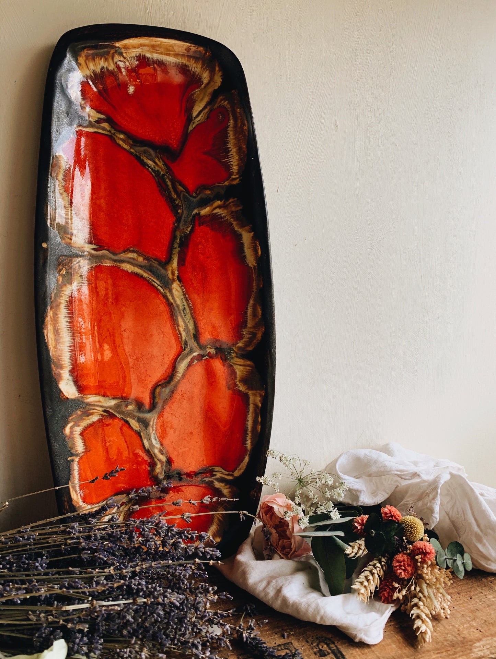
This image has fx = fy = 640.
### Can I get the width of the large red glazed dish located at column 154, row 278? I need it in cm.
20.3 cm

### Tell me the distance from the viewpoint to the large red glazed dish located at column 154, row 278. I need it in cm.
56.8 cm

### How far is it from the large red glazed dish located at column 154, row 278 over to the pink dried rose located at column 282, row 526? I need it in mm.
255 mm

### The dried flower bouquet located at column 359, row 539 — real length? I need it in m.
0.198 m

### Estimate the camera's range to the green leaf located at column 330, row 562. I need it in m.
0.551 m

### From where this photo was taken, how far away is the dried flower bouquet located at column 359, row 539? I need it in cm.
57.4 cm

